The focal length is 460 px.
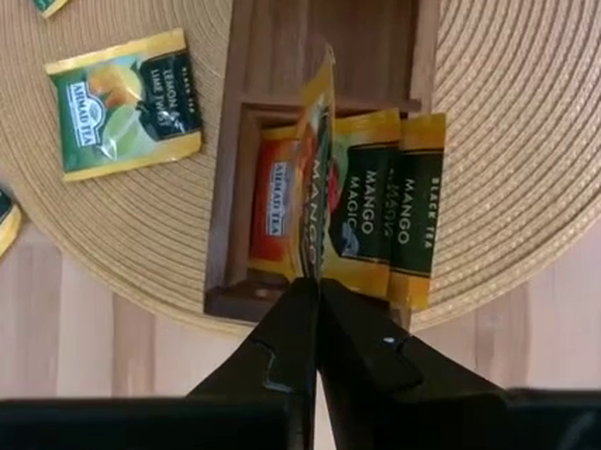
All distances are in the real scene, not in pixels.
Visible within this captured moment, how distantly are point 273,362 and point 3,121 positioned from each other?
9.88 inches

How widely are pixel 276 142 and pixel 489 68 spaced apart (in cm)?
10.4

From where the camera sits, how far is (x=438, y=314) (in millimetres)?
213

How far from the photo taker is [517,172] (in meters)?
0.210

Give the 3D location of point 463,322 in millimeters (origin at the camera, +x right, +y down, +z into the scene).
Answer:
(75, 45, 213)

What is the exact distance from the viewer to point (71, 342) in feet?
0.782

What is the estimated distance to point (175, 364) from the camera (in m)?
0.230

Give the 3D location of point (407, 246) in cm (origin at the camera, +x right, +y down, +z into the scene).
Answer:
(3.7, 0.7, 16.0)

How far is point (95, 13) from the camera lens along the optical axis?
23.8 centimetres

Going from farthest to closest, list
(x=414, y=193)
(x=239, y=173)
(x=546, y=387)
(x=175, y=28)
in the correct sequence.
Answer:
(x=175, y=28) → (x=546, y=387) → (x=239, y=173) → (x=414, y=193)

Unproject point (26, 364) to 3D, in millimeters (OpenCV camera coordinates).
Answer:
(-150, 76, 241)

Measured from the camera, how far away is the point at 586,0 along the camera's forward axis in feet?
0.680

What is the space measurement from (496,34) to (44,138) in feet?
0.768

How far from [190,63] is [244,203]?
0.091 meters

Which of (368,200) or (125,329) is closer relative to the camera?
(368,200)

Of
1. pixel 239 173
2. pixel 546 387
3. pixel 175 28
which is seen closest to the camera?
pixel 239 173

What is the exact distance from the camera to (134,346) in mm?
233

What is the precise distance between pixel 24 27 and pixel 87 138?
79 mm

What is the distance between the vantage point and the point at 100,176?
0.775 feet

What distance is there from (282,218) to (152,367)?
0.353 ft

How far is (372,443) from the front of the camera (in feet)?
0.233

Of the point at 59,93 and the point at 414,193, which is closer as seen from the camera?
the point at 414,193

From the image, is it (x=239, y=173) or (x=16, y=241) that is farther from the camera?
(x=16, y=241)
